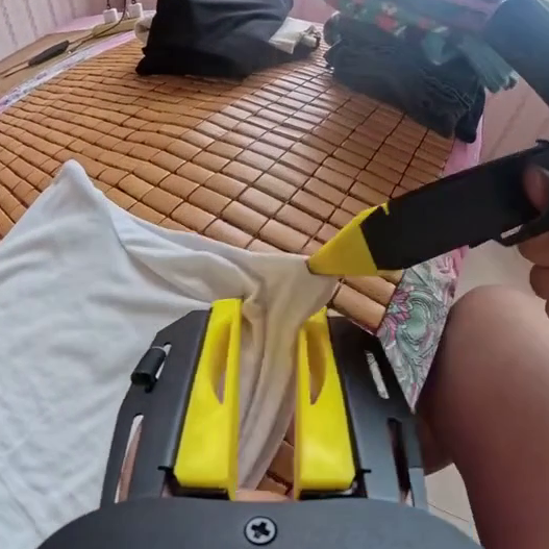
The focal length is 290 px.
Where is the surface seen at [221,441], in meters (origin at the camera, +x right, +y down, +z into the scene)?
(-0.013, 0.040, 0.063)

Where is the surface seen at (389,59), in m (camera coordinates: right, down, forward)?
(0.175, -0.335, 0.369)

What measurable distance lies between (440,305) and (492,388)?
9.9 cm

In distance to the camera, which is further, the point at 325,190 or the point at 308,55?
the point at 308,55

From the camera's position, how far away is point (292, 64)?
1.621 ft

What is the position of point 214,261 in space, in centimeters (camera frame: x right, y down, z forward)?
(-4.4, -0.9, 21.1)

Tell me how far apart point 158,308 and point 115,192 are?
16.2 cm

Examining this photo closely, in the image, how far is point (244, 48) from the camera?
41.1cm

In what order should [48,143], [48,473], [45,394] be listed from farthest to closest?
[48,143]
[45,394]
[48,473]

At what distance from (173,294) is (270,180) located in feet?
0.515

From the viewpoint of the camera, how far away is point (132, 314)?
0.683 ft

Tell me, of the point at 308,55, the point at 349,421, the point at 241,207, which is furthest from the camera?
the point at 308,55

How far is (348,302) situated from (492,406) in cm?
14.2

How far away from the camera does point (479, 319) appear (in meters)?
0.222

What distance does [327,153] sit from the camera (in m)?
0.331

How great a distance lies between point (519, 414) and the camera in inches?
5.92

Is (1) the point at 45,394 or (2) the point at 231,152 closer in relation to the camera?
(1) the point at 45,394

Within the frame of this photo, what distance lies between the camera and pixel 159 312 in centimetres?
21.0

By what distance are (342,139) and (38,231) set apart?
1.213ft

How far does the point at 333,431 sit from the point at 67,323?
0.747ft

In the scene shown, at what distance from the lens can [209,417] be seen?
0.069m

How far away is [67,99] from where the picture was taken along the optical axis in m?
0.437

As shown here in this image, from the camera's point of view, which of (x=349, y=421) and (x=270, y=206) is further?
(x=270, y=206)
